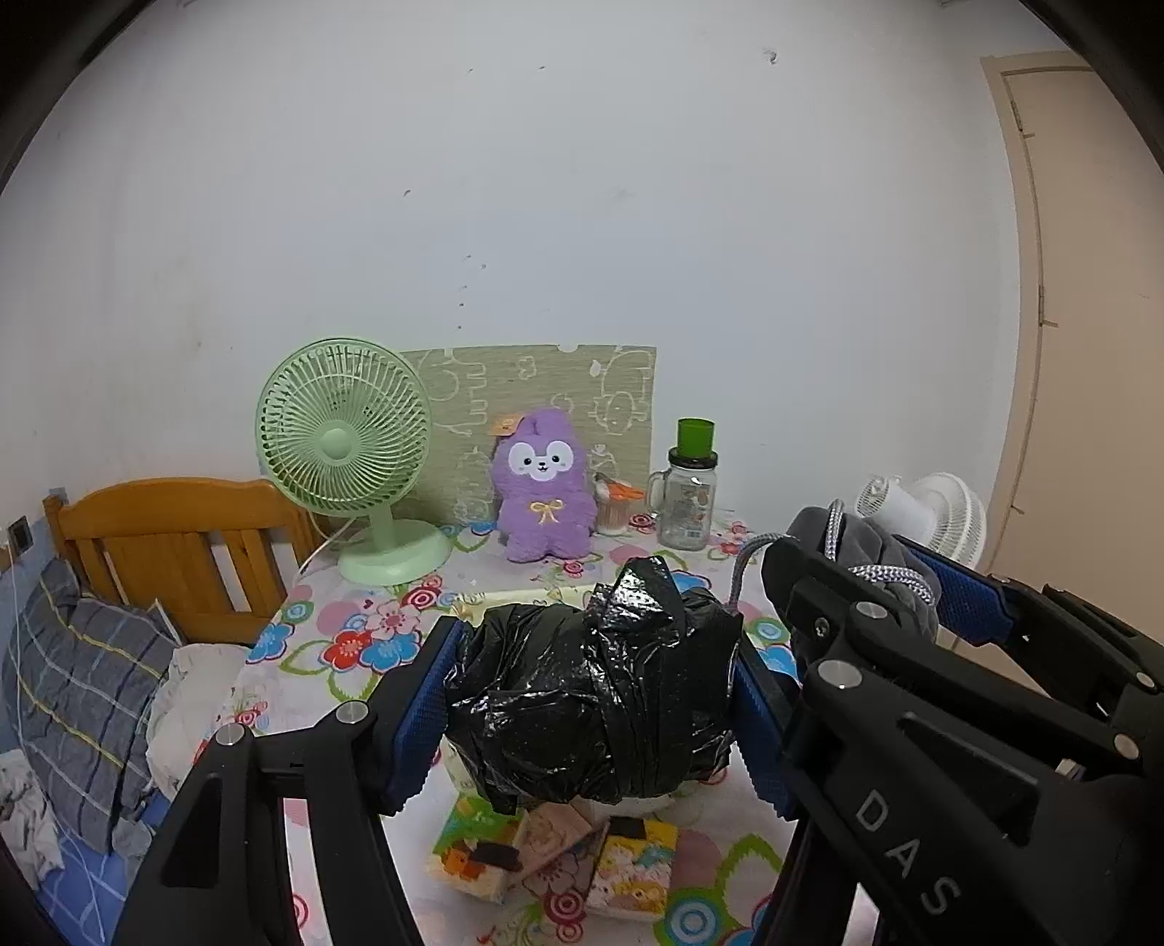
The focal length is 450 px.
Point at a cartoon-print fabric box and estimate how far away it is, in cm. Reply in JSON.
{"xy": [632, 875], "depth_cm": 21.2}
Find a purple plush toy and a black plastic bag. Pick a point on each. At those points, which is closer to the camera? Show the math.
Purple plush toy: pixel (539, 464), depth: about 61.6 cm
Black plastic bag: pixel (608, 701), depth: about 8.0 cm
Depths: 8.0 < 61.6
Closer to the camera: black plastic bag
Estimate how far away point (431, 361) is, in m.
0.624
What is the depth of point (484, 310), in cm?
60.7
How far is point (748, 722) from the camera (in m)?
0.077
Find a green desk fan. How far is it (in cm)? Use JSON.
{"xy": [341, 418], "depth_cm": 41.8}
